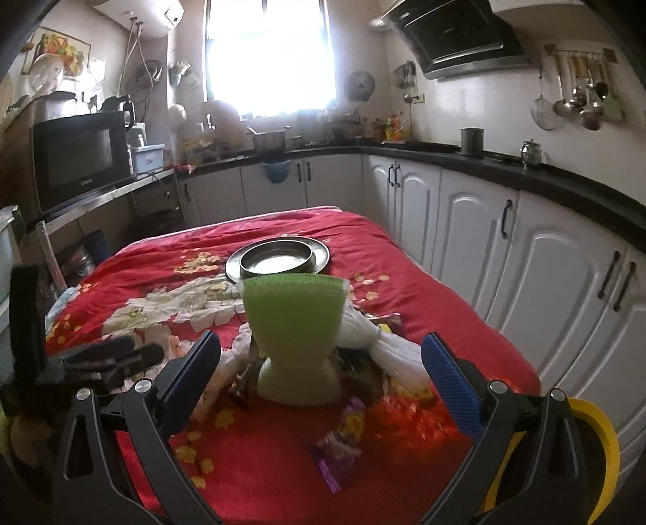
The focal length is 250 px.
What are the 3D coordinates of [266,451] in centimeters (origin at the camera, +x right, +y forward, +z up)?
(-4.8, 16.7, -16.2)

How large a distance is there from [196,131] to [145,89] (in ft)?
1.88

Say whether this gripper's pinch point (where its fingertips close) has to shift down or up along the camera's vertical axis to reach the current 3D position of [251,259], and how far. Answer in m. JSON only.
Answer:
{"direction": "up", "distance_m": 0.050}

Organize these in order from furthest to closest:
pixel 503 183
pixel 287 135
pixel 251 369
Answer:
pixel 287 135 > pixel 503 183 > pixel 251 369

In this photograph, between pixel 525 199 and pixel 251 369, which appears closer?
pixel 251 369

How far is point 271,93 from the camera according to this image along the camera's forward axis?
5.493 feet

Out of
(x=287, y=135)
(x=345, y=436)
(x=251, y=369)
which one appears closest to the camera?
(x=345, y=436)

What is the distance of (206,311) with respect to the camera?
1.072ft

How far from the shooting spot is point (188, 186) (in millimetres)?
1396

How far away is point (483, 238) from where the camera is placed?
2.401 feet

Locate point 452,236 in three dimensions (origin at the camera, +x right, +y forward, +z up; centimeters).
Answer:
(53.4, 90.6, 12.1)

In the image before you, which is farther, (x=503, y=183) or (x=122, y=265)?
(x=503, y=183)

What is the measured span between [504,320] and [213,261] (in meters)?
0.90

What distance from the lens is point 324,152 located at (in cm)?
152.8

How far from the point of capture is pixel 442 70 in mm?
1084

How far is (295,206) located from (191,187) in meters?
0.72

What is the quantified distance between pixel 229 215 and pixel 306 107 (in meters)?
1.14

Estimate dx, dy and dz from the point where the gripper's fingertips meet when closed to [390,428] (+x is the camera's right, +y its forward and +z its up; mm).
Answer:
(51, 21, -85)

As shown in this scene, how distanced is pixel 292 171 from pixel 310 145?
480 millimetres

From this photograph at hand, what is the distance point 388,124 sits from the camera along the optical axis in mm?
1732

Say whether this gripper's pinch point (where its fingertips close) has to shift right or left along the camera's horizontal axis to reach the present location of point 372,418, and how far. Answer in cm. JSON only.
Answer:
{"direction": "right", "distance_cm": 3.8}

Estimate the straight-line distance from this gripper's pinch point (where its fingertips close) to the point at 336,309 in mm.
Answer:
58

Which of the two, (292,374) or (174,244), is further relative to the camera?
(174,244)

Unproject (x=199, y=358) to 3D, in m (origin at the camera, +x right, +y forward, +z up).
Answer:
(-0.050, 0.088, -0.039)

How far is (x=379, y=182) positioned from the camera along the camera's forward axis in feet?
4.73

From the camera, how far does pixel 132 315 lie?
12.49 inches

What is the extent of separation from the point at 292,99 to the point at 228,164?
0.89 meters
